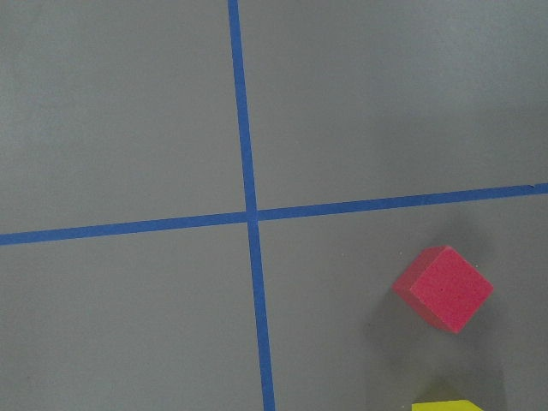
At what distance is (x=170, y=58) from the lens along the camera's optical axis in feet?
1.28

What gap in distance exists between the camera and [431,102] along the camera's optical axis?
0.39 meters

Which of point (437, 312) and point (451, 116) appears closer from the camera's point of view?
point (437, 312)

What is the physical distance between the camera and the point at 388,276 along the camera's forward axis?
365 millimetres

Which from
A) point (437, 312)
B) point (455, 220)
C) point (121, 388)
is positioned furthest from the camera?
point (455, 220)

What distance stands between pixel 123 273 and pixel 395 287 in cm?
24.5

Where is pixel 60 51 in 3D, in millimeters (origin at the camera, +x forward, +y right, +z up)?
(389, -210, 153)

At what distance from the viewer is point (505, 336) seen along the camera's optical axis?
35.9cm

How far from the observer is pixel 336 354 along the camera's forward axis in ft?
1.17

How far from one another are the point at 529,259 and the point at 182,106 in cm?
35.7

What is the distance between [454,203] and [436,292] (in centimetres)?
10.3

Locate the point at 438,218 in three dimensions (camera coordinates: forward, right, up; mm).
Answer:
(373, 155, -11)

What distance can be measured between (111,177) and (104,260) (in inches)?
3.05

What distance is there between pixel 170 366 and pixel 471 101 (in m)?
0.38

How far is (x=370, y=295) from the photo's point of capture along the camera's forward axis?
14.28 inches

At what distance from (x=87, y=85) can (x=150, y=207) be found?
0.14 m

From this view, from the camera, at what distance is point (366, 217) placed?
0.37 metres

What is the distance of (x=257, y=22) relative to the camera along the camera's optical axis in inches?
15.55

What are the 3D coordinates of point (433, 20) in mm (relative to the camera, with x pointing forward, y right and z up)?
(398, 160, 187)

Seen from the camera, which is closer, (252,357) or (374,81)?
(252,357)

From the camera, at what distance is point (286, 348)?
35.6cm

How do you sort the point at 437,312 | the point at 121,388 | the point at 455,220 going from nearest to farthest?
the point at 437,312, the point at 121,388, the point at 455,220

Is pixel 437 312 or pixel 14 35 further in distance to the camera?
pixel 14 35
